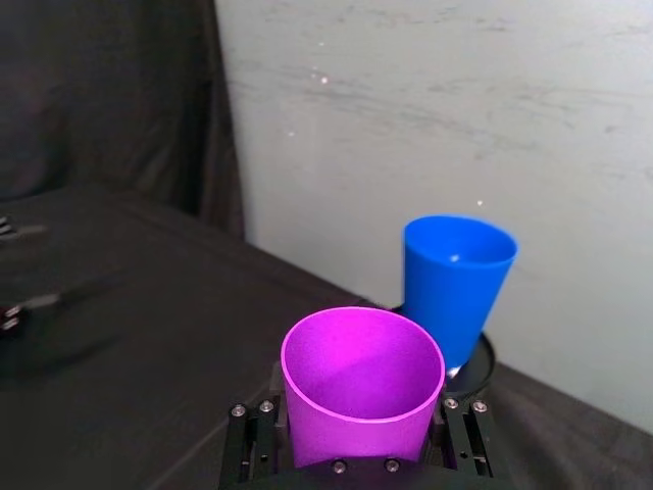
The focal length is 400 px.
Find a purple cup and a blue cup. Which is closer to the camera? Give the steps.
Purple cup: at (354, 354), depth ≈ 15.4 cm
Blue cup: at (461, 291), depth ≈ 21.0 cm
Comparison: 15.4 < 21.0
Closer to the camera: purple cup
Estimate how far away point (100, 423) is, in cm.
31.5
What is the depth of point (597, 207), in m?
0.516
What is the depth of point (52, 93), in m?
0.655
